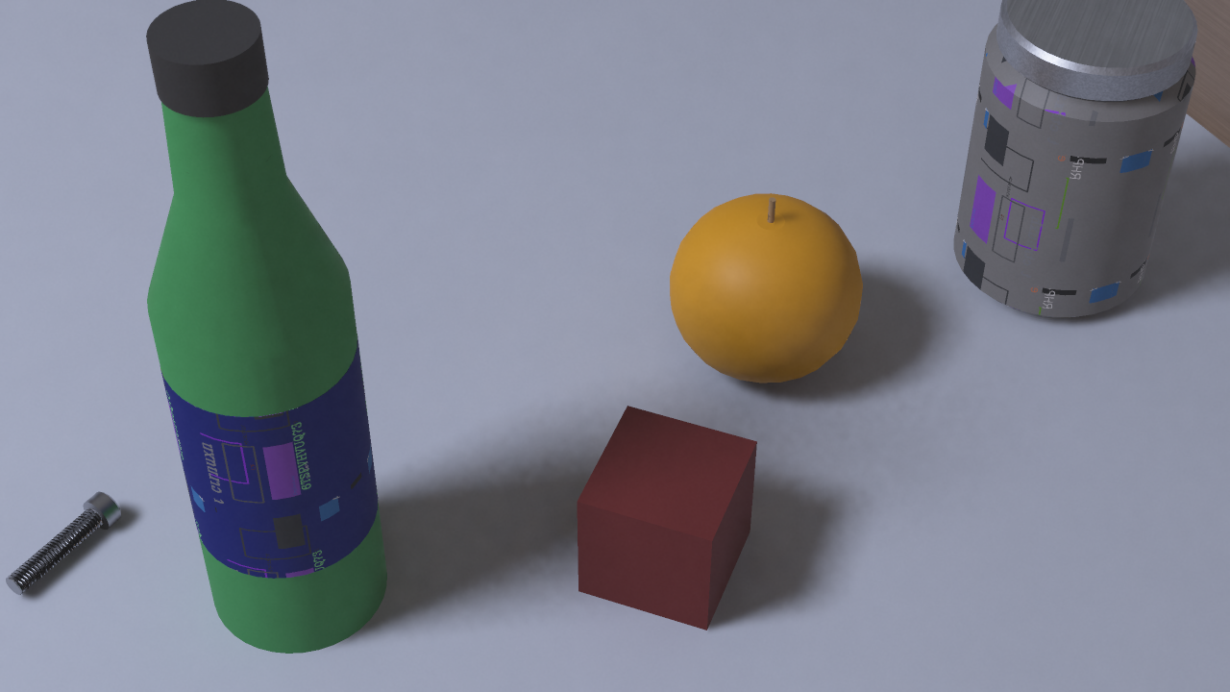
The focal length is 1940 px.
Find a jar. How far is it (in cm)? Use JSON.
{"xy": [1072, 150], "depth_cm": 70.6}
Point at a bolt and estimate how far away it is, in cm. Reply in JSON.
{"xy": [65, 541], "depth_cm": 67.5}
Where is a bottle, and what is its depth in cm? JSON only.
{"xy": [258, 352], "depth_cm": 55.5}
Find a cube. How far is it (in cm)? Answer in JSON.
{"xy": [665, 516], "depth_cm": 63.4}
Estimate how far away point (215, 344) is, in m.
0.55
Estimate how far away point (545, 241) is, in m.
0.80
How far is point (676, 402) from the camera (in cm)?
73.7
